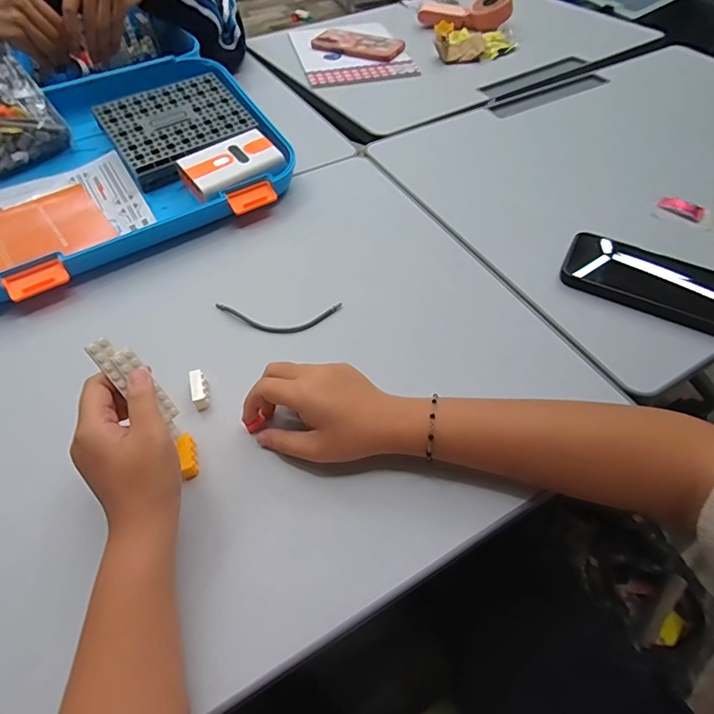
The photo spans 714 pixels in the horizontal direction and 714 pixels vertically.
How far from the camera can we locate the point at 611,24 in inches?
34.98

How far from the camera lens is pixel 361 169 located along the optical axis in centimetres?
61.2

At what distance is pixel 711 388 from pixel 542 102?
73.7 centimetres

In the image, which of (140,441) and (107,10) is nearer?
(140,441)

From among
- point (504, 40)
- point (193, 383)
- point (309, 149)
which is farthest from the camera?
point (504, 40)

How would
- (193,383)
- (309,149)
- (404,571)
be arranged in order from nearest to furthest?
(404,571)
(193,383)
(309,149)

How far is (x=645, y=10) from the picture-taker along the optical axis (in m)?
1.046

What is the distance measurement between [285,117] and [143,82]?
21.0 centimetres

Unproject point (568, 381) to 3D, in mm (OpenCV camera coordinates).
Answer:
(207, 24, 458)

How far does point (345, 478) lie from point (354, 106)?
607 mm

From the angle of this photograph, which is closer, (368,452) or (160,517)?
(160,517)

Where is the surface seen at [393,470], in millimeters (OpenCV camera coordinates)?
(30, 92, 381)

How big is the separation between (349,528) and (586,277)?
1.152 ft

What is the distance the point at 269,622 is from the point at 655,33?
1.112 metres

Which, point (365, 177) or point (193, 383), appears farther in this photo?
point (365, 177)

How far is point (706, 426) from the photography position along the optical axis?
32.2 centimetres

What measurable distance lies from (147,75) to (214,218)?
0.261m

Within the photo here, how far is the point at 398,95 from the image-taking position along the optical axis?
2.513 ft

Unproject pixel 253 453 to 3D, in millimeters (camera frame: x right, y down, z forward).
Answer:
(-85, 79, 389)

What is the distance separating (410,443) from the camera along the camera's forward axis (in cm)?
35.3

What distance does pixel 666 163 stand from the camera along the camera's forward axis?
1114 millimetres

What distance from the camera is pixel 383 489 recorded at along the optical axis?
378mm

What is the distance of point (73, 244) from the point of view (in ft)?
1.722
